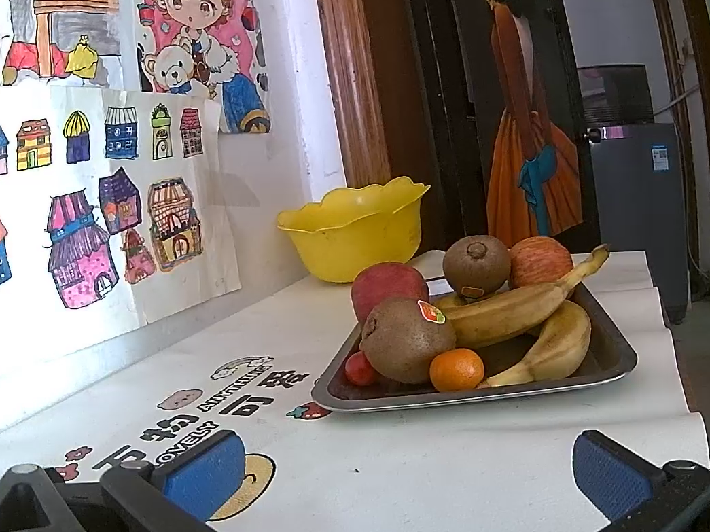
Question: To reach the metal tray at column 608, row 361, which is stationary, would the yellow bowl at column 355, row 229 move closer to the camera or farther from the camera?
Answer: closer

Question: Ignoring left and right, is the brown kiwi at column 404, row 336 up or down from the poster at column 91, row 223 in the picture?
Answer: down

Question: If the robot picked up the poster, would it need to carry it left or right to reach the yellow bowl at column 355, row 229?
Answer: right

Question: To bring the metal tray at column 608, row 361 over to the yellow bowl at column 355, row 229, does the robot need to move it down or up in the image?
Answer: up

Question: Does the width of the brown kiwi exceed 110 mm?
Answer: no

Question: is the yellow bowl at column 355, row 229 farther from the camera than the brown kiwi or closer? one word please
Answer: farther

